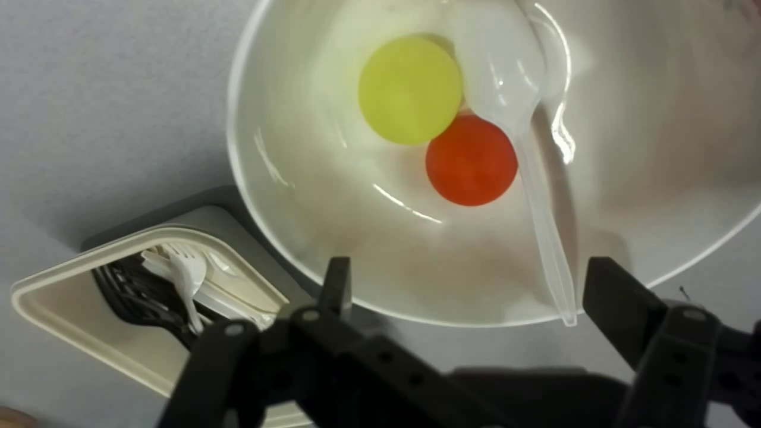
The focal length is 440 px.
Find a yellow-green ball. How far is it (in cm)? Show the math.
Location: (411, 79)
Endpoints: (410, 36), (410, 144)
Size in pixels = 144 - 36 = 108 px
Actual size ~ 4.3 cm
Depth = focal length * actual size / size in pixels = 440 * 4.3 / 108 = 17.5 cm
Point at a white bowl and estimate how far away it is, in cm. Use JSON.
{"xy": [302, 173], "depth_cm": 19.0}
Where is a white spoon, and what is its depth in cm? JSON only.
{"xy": [497, 49], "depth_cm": 17.6}
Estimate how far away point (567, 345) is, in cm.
36.6
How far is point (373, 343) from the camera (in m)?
0.097
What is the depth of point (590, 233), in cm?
20.8
